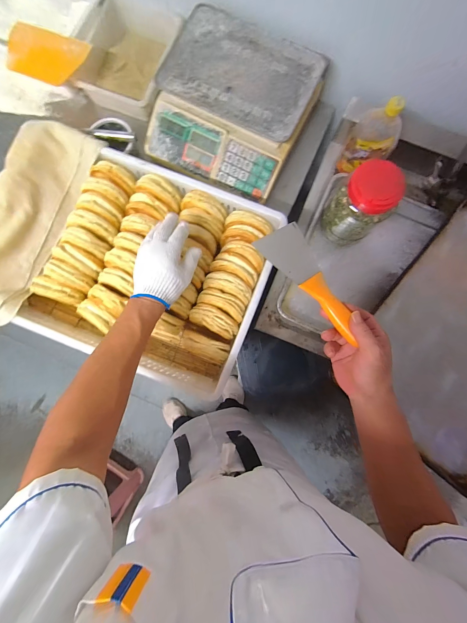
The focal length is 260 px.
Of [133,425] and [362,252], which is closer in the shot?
[362,252]

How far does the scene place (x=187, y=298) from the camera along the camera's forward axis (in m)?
0.572

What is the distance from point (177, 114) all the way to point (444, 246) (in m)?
0.716

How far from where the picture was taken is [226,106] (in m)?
0.606

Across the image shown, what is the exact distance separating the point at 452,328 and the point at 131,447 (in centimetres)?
147.2

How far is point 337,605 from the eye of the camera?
0.171 meters

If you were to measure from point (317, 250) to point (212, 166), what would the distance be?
13.37 inches

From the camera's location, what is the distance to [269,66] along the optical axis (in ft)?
2.044

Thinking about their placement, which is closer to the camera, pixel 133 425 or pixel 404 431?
pixel 404 431

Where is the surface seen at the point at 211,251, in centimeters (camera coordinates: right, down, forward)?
(-4.9, -13.4, 59.3)

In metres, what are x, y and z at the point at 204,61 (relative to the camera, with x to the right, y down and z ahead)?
(-0.067, -0.587, 0.622)

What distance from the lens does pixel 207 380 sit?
617mm

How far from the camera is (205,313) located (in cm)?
54.7

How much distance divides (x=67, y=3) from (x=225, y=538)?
1256 millimetres

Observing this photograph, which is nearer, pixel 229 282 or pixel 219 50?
pixel 229 282

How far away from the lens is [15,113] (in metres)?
0.736

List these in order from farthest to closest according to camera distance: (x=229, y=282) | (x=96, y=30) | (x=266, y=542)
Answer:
(x=96, y=30), (x=229, y=282), (x=266, y=542)

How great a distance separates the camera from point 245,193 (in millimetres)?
655

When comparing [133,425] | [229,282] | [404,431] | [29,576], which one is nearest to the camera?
[29,576]

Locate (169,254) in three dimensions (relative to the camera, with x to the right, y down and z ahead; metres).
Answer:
(-0.107, -0.095, 0.442)

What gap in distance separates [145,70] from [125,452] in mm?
1575

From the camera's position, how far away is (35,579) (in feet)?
0.638

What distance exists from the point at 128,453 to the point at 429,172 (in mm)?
1687
